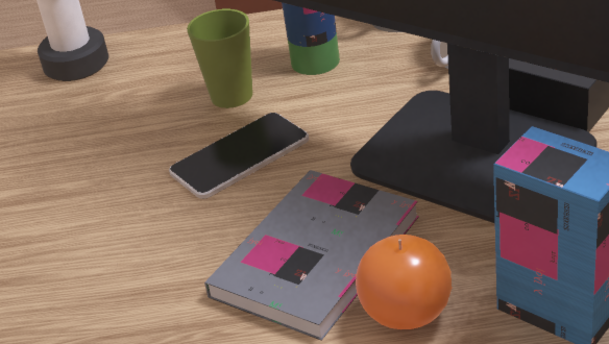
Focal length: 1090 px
Checking the phone near 238,154 against the book near 310,252, the farther from the camera turns out to be the phone.
The vector from the box near 562,235 to the book near 310,252 has a length of 26.1 cm.
The distance from the camera to the monitor near 521,3 is 99.5 cm.
The distance between the lens and the box near 562,235 is 86.7 cm.
From the lens, pixel 595,244 is about 84.9 cm away.
